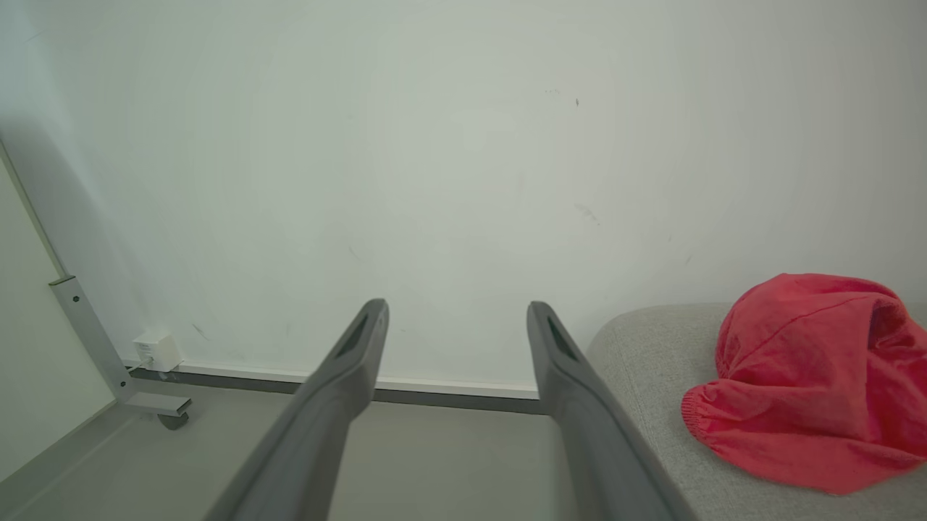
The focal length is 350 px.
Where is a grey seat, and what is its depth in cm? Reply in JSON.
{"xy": [652, 349], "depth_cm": 37.9}
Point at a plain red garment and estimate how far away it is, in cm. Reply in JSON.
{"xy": [809, 413], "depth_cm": 20.6}
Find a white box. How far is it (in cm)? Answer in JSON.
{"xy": [156, 346], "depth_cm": 84.9}
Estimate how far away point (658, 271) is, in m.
0.568
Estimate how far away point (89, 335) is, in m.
0.719
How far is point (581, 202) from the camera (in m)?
0.547
